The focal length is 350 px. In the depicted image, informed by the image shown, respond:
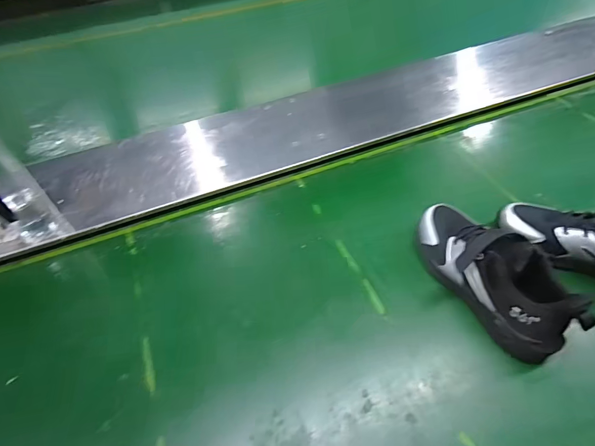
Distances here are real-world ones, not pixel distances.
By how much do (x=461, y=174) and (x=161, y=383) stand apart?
644 mm

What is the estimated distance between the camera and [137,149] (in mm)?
765

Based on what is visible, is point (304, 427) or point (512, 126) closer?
point (304, 427)

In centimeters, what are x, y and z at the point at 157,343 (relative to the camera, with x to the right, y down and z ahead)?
(-19.5, 16.6, 47.6)

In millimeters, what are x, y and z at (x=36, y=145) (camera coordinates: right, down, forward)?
(-1565, -465, 2015)

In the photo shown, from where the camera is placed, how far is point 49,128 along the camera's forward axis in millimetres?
2236

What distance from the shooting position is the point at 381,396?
1.459ft

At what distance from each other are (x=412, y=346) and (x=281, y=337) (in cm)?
17.7

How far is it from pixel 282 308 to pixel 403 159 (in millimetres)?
427

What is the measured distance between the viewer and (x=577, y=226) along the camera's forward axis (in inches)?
20.94

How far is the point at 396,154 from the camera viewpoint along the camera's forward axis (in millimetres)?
764

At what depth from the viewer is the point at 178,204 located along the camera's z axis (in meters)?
0.637

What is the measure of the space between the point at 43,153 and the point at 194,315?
2032mm

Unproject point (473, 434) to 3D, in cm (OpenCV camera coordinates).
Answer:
(20.1, 24.4, 42.1)

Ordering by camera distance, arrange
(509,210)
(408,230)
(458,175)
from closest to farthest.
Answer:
1. (509,210)
2. (408,230)
3. (458,175)

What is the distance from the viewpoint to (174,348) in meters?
0.475

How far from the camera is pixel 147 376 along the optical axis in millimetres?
454

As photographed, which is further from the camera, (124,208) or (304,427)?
(124,208)

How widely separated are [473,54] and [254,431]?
104.2 cm

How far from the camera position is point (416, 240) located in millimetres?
589

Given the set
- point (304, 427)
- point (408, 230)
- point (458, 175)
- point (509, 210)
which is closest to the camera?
point (304, 427)

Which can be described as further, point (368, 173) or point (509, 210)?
point (368, 173)

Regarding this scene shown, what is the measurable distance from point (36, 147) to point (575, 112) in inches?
98.15
